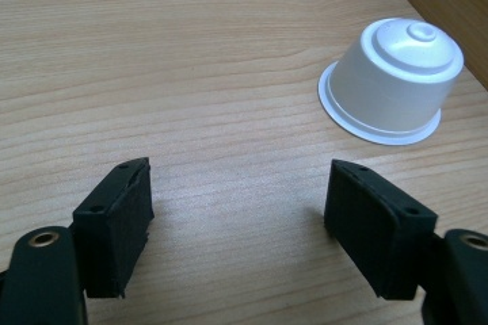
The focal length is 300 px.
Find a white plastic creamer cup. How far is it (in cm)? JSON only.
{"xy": [385, 85], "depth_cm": 11.1}
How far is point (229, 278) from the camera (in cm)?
9.8
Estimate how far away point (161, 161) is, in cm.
12.1
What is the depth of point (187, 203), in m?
0.111
